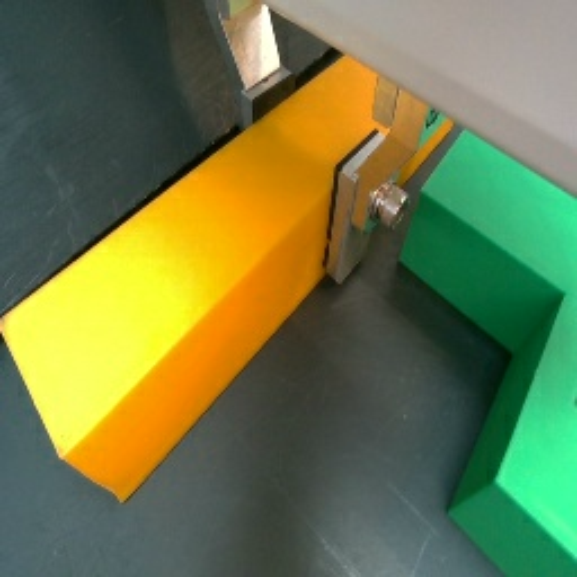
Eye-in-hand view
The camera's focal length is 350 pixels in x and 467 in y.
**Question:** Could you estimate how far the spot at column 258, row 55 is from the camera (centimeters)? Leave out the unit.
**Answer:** 12.5

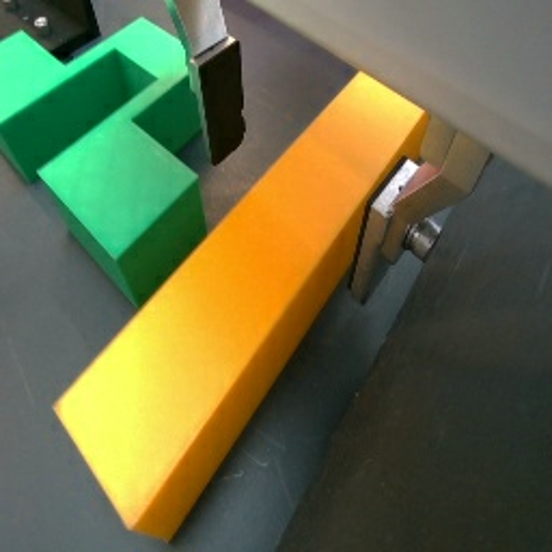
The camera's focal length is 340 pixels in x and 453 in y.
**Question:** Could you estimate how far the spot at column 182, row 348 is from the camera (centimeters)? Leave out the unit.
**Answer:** 10.6

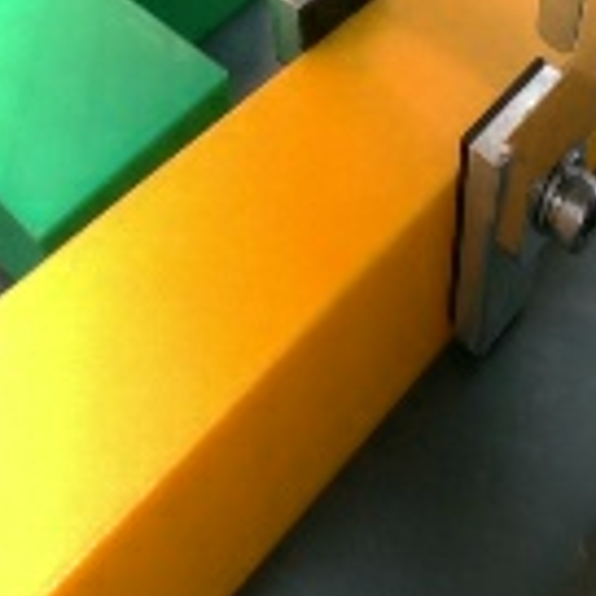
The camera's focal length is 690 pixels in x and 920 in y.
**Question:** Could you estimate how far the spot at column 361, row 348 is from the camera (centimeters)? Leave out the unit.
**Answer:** 11.1

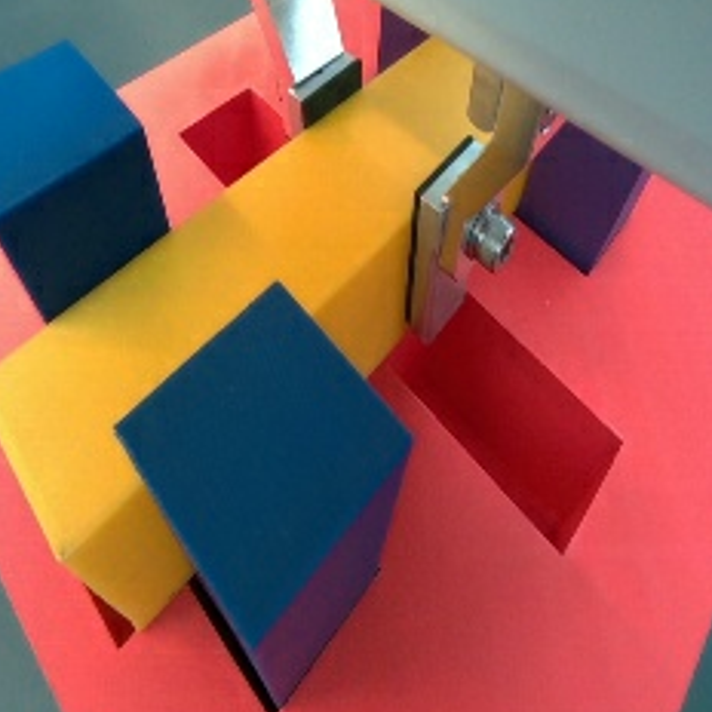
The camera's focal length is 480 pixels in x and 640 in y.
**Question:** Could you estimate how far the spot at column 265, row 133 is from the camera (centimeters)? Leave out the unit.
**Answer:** 19.9

